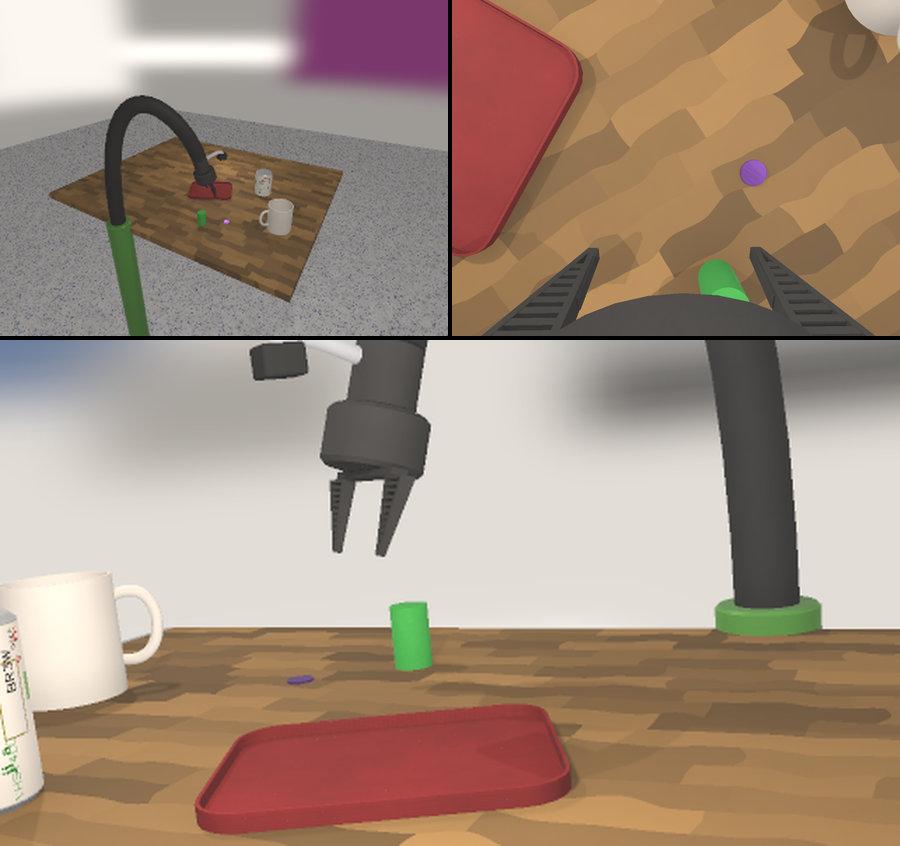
A string stretched from the cylinder located at 720,281 to the tray located at 501,114 would measure 0.222 m.
The range from the camera to pixel 491,59 is 0.232 m.
From the lens, the coin located at 753,173 is about 0.237 m away.
The distance between the lens and the tray located at 501,114 is 0.233 m.
The coin located at 753,173 and pixel 675,132 sit about 0.075 m from each other.
